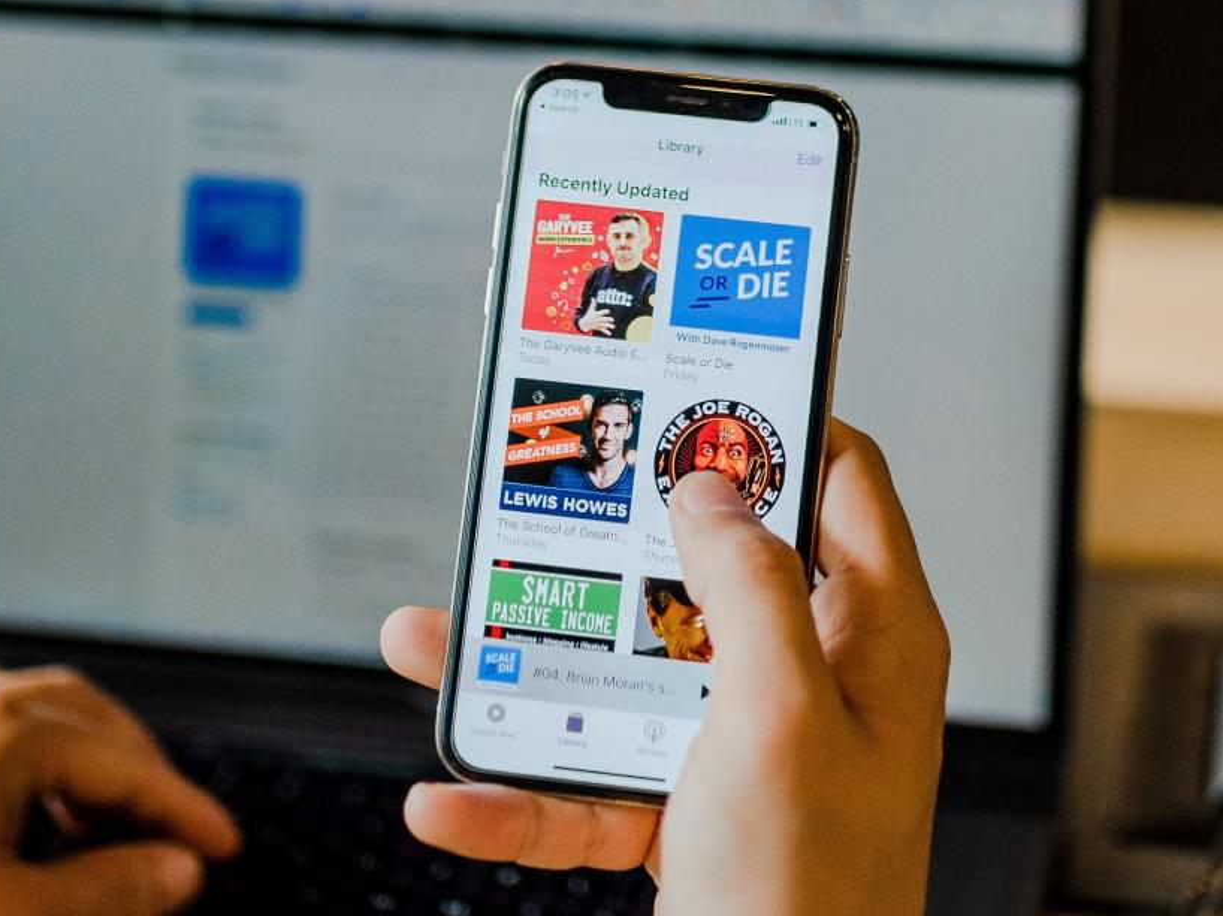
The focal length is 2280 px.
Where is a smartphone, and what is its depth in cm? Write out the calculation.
Position in the image: (633, 407)
Opposite edges: (543, 785), (715, 81)
Span in the image = √((715 - 543)² + (785 - 81)²) = 725 px
True span ≈ 14.4 cm
Distance from the camera = focal length · true span / span in the image = 2280 · 14.4 / 725 = 45.3 cm
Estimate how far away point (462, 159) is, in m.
0.635
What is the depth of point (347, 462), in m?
0.656
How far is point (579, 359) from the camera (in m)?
0.453
